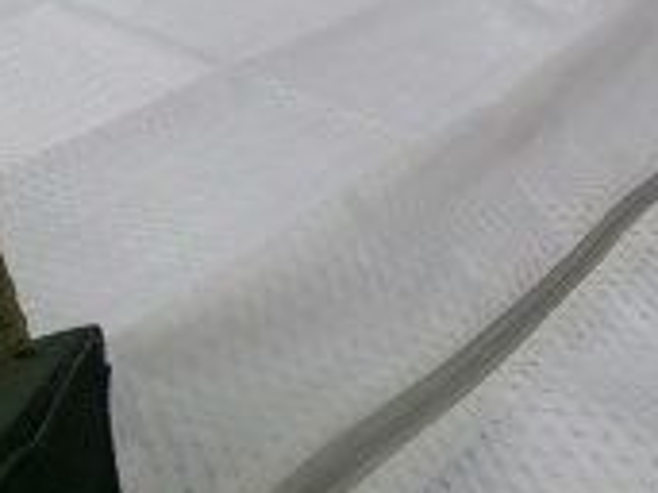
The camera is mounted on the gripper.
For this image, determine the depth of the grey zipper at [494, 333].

Roughly 244 mm.

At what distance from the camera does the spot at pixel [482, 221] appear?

Looks like 289 mm.

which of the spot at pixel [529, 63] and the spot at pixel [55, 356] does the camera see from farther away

It would be the spot at pixel [529, 63].

